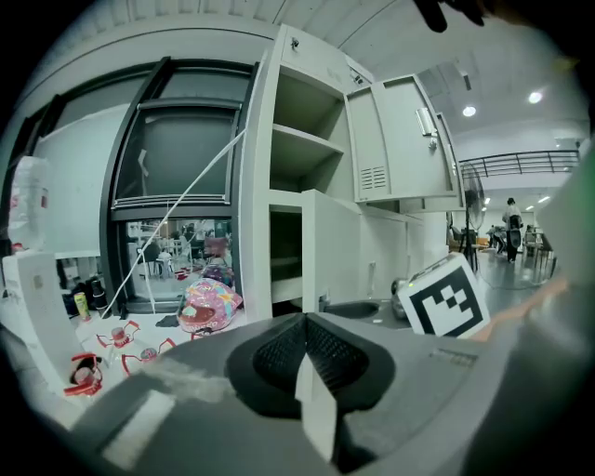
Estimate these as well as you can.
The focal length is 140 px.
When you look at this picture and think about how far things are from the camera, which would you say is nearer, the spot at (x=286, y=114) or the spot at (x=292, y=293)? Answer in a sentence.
Of the spot at (x=286, y=114) and the spot at (x=292, y=293), the shallower in depth is the spot at (x=292, y=293).
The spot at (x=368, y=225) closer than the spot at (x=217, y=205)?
yes
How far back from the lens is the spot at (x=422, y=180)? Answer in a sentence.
Relative to the camera, the spot at (x=422, y=180) sits at a depth of 10.1 inches.
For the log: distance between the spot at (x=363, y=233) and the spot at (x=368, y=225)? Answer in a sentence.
The spot at (x=363, y=233) and the spot at (x=368, y=225) are 1.3 inches apart.
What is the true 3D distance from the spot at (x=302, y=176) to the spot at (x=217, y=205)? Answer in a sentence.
The distance separating the spot at (x=302, y=176) and the spot at (x=217, y=205) is roughly 22.4 inches.
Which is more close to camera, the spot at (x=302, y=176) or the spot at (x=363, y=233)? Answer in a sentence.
In this photo, of the spot at (x=302, y=176) and the spot at (x=363, y=233), the one closer to the camera is the spot at (x=363, y=233).
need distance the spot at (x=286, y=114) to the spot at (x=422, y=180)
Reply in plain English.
Straight-line distance, the spot at (x=286, y=114) to the spot at (x=422, y=180): 22.1 inches.
